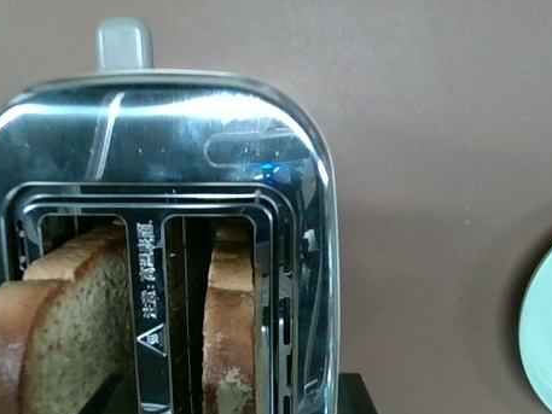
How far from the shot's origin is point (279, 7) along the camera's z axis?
0.343 metres

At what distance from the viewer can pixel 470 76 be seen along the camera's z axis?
0.345m

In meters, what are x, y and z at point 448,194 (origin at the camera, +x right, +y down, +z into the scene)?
(0.132, -0.009, 0.360)

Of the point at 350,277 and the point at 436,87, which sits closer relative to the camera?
the point at 436,87

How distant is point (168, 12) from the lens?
34.6cm

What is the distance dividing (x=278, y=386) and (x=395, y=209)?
0.675ft

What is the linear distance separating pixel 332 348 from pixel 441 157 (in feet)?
0.698

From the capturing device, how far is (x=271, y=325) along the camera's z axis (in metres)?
0.191

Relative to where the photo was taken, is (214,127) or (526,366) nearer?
(214,127)

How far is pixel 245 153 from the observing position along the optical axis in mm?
177

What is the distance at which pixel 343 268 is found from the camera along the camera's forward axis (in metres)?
0.374

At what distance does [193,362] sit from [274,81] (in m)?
0.220

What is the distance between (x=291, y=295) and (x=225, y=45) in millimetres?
227

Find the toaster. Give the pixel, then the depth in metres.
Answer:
(157,150), 0.177 metres

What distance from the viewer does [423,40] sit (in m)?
0.343

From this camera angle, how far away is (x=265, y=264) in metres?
0.187

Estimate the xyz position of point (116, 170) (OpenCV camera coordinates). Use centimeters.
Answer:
(-6.2, -1.4, 17.9)

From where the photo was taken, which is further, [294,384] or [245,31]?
[245,31]
